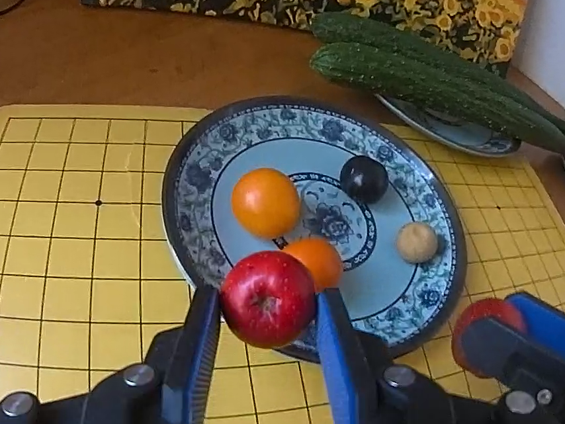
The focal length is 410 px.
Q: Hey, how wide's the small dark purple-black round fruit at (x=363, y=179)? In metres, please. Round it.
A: 0.03 metres
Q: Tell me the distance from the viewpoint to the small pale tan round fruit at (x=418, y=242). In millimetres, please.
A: Close to 208 millimetres.
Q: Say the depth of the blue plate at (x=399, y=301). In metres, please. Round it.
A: 0.20 metres, roughly.
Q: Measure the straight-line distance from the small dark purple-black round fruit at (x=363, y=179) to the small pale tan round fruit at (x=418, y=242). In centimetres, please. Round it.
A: They're about 5 centimetres apart.
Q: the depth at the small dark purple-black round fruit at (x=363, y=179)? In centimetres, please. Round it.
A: About 23 centimetres.
